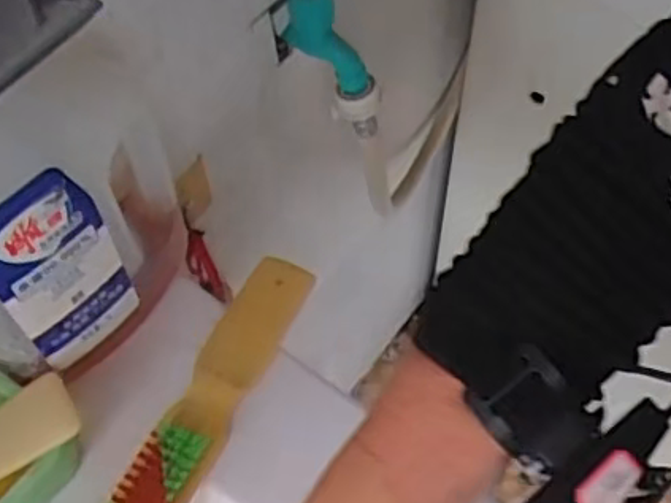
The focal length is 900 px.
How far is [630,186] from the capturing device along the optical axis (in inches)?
12.77

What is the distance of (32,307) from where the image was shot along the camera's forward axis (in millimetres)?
460

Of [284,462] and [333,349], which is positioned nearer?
[284,462]

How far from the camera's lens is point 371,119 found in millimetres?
666

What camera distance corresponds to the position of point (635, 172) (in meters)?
0.322

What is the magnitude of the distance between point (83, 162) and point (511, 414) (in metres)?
0.260

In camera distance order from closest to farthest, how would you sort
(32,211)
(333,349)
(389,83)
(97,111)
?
(32,211)
(97,111)
(389,83)
(333,349)

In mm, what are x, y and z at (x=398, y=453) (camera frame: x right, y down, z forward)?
(24, 76, 344)

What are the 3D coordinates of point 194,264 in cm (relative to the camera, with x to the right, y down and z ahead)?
(-10.3, 0.9, 67.3)

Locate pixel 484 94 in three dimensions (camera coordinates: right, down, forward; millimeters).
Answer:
(149, -157, 890)

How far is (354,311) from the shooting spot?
1359mm

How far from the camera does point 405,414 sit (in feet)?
1.142

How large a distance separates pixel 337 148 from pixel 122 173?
39.6 cm

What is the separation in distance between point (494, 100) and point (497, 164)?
0.074 meters

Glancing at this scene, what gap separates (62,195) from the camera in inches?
16.56

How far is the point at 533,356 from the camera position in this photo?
340 mm

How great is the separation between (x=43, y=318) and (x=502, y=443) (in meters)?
0.252

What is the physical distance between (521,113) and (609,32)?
5.56 inches

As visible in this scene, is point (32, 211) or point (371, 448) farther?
point (32, 211)

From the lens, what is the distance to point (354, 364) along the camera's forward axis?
4.727 ft

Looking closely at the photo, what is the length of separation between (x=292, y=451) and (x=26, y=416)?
14.5 cm

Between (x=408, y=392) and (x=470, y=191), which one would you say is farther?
(x=470, y=191)

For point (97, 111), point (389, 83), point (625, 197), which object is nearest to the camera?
point (625, 197)
